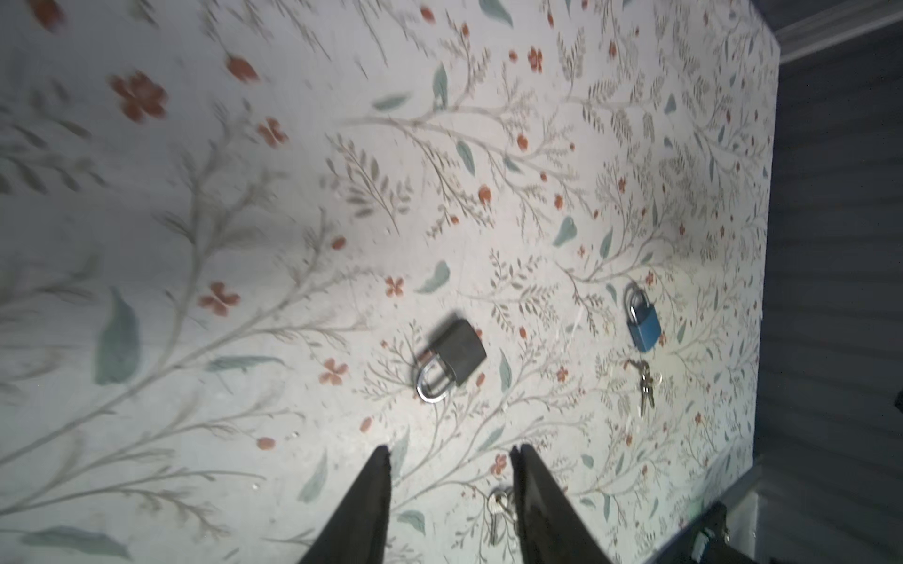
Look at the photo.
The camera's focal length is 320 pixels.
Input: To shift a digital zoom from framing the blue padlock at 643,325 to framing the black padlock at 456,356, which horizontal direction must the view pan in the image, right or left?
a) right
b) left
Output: b) left
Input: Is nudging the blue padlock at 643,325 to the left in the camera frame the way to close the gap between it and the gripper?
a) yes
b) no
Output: a) yes
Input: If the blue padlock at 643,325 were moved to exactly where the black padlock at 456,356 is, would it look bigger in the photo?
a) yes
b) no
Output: a) yes
